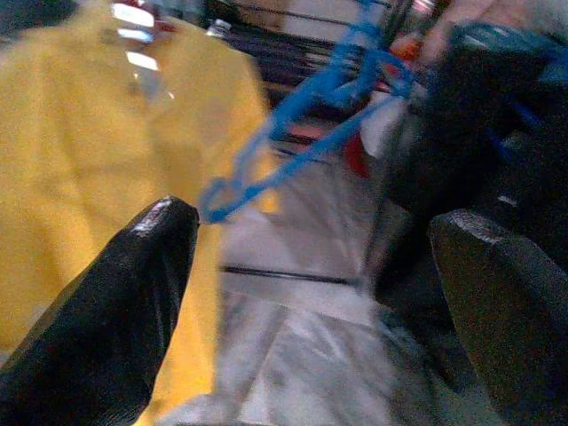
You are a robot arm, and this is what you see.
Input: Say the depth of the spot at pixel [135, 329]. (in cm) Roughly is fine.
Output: about 7 cm
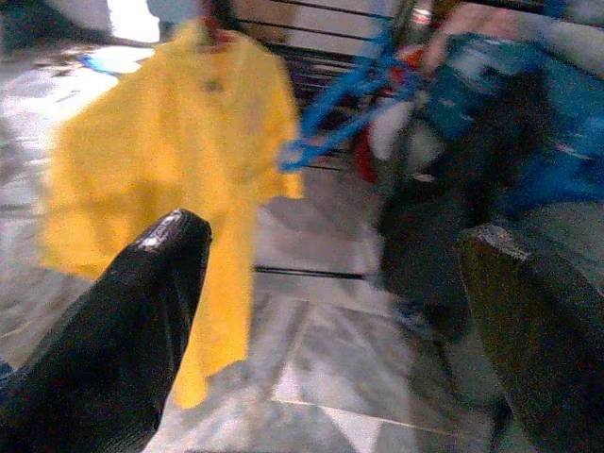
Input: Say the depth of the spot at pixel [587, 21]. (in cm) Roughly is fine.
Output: about 81 cm
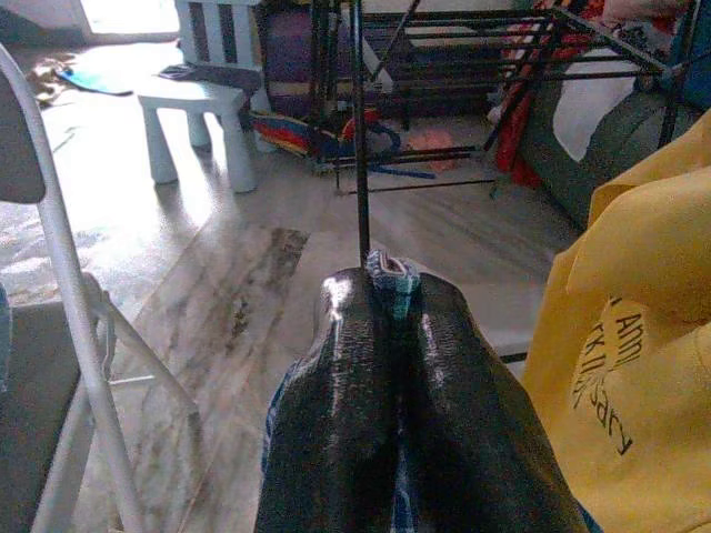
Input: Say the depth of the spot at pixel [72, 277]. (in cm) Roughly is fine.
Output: about 41 cm
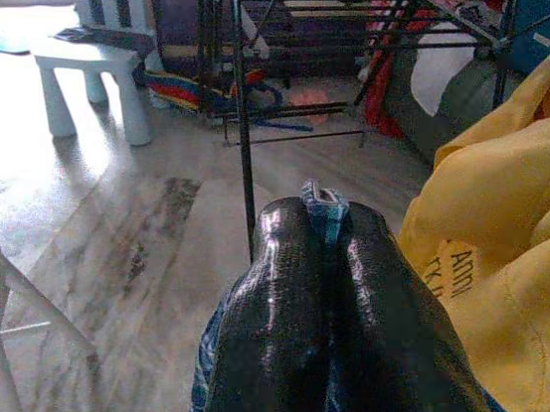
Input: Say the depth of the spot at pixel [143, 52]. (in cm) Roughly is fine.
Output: about 116 cm
